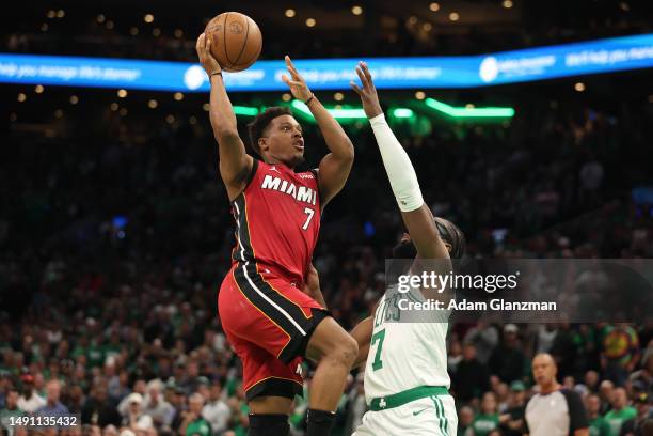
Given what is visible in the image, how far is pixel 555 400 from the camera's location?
7465mm

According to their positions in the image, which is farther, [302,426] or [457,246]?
[302,426]

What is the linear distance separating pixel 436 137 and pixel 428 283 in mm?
20265

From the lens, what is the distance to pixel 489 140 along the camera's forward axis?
933 inches

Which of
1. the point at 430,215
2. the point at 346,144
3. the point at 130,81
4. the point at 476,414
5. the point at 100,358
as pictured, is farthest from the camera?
the point at 130,81

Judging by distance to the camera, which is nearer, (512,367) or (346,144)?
(346,144)

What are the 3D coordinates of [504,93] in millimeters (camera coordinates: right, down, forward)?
(4178, -2923, 24344)

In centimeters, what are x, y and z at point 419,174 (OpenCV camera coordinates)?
(209, -97, 2316)

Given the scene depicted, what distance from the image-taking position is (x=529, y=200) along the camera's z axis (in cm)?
2006

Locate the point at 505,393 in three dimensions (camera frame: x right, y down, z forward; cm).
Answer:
(195, 192, 1130)

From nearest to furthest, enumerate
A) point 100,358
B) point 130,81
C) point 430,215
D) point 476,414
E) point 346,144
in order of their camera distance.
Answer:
point 430,215
point 346,144
point 476,414
point 100,358
point 130,81

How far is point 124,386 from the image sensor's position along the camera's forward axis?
1478 centimetres

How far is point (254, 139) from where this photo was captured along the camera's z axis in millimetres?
5523

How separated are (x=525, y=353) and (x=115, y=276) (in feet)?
38.9

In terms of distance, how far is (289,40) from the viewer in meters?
30.7

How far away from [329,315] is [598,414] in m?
6.06

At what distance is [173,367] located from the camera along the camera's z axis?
50.9 ft

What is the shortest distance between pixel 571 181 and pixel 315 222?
50.5 feet

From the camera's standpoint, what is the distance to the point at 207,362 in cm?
1499

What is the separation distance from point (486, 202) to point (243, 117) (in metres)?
8.58

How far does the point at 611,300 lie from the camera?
992 cm

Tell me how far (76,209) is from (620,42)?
1347 centimetres

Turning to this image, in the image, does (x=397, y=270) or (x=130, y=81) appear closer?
(x=397, y=270)
